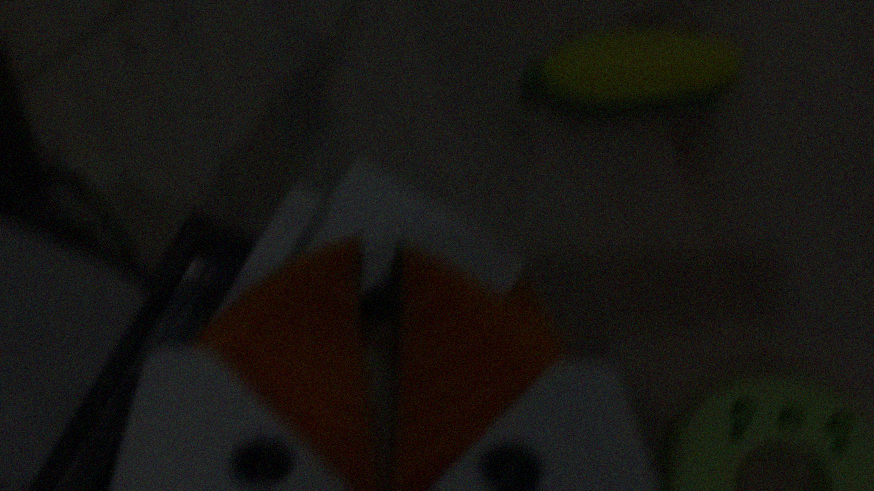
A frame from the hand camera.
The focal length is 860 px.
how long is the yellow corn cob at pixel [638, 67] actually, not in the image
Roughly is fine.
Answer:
about 9 centimeters
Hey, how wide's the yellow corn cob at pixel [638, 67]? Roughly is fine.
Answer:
about 4 centimeters
